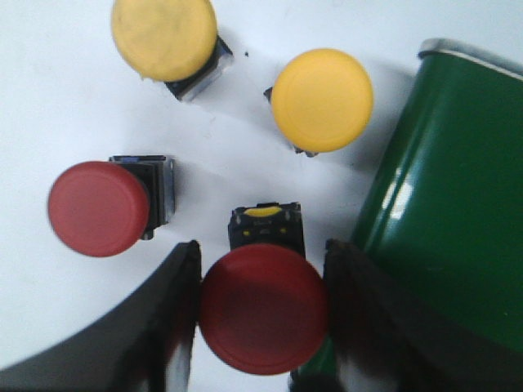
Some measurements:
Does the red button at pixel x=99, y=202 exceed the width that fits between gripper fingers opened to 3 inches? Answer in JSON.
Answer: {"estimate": false}
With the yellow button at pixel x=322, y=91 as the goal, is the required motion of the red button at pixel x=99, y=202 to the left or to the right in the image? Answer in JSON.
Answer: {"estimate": "right"}
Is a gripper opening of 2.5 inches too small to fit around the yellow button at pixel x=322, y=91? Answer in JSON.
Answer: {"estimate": false}
